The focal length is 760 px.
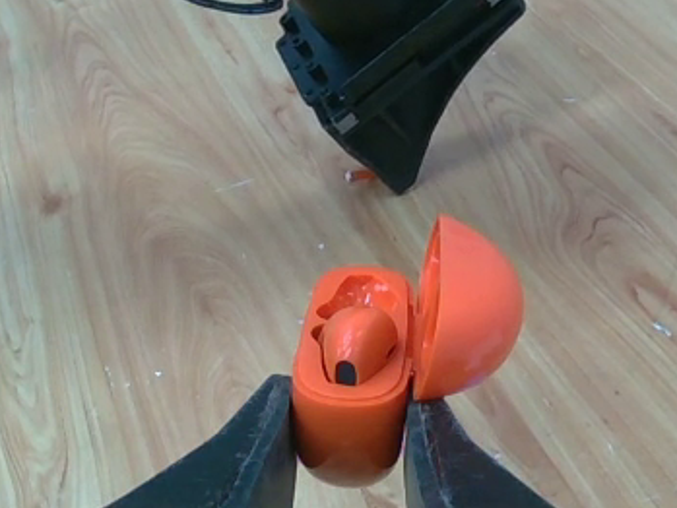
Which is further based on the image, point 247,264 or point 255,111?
point 255,111

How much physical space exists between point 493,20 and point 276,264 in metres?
0.16

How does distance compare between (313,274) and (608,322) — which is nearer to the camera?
(608,322)

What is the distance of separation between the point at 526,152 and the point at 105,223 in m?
0.23

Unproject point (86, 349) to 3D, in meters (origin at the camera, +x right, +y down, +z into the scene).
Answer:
(-0.120, 0.046, 0.366)

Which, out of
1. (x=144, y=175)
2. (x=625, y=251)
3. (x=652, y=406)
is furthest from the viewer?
(x=144, y=175)

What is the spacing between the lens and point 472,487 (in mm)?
89

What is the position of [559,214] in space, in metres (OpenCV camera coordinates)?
(0.113, -0.020, 0.382)

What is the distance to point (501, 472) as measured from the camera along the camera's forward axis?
95 mm

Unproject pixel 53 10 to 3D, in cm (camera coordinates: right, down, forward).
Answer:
(-21.0, -17.9, 57.8)

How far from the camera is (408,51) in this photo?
311 mm

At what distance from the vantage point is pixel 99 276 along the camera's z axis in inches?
15.62

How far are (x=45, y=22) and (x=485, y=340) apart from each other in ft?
1.76

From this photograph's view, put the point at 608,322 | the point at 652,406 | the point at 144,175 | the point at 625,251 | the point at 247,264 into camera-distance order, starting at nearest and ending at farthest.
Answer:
the point at 652,406 < the point at 608,322 < the point at 625,251 < the point at 247,264 < the point at 144,175

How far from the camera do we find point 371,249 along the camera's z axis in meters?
0.38

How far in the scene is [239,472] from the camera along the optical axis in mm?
95

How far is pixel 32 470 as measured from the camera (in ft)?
1.07

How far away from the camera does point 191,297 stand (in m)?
0.38

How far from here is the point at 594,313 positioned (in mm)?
341

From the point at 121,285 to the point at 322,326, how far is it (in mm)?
273

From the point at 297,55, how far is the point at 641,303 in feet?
0.64

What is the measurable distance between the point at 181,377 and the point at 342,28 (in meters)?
0.17
